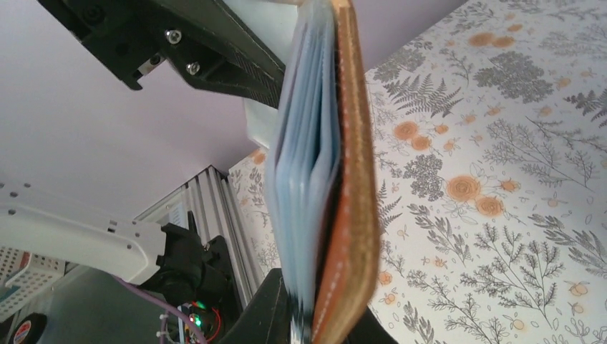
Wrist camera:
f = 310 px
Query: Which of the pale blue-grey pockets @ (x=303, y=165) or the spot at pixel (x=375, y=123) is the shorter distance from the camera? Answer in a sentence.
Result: The pale blue-grey pockets @ (x=303, y=165) are nearer the lens.
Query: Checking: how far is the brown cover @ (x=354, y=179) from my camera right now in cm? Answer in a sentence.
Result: I'd estimate 7 centimeters.
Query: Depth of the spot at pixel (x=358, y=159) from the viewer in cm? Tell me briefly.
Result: Roughly 7 centimeters from the viewpoint.
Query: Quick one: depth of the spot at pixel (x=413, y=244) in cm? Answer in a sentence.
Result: I'd estimate 41 centimeters.
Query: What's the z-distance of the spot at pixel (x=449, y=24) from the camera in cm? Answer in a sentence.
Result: It's about 63 centimeters away.
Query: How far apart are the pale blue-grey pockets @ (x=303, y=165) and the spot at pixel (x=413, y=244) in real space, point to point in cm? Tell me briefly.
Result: About 38 centimeters apart.
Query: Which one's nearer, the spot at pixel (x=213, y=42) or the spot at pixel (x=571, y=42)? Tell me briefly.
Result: Should be the spot at pixel (x=213, y=42).
